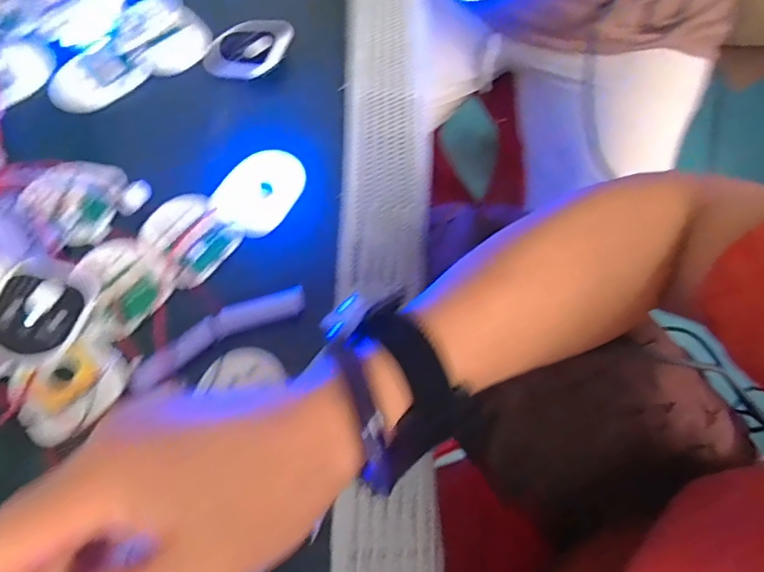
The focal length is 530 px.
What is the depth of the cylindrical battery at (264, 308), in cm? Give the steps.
Edges: (214, 327), (305, 300)
Actual size ≈ 5.8 cm
Size in the image = √((305 − 214)² + (327 − 300)²) = 95 px
Distance from the camera = focal length × actual size ÷ size in the image = 530 × 5.8 ÷ 95 = 32.4 cm
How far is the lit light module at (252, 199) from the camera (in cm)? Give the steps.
Edges: (291, 153), (231, 228)
Actual size ≈ 6.5 cm
Size in the image = √((291 − 231)² + (228 − 153)²) = 96 px
Distance from the camera = focal length × actual size ÷ size in the image = 530 × 6.5 ÷ 96 = 35.9 cm
